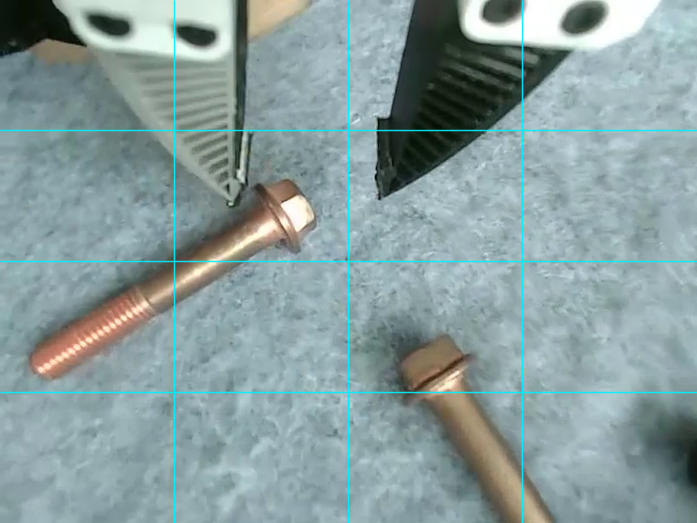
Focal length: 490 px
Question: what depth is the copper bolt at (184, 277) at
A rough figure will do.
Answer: around 12cm

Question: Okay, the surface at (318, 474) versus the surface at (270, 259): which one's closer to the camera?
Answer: the surface at (318, 474)

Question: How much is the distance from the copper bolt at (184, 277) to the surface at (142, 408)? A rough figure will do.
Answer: around 3cm

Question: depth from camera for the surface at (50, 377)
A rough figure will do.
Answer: around 11cm

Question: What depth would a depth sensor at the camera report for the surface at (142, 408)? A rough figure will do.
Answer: around 12cm

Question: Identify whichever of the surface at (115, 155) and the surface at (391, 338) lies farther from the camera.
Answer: the surface at (115, 155)

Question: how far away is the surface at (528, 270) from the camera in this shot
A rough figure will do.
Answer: around 13cm

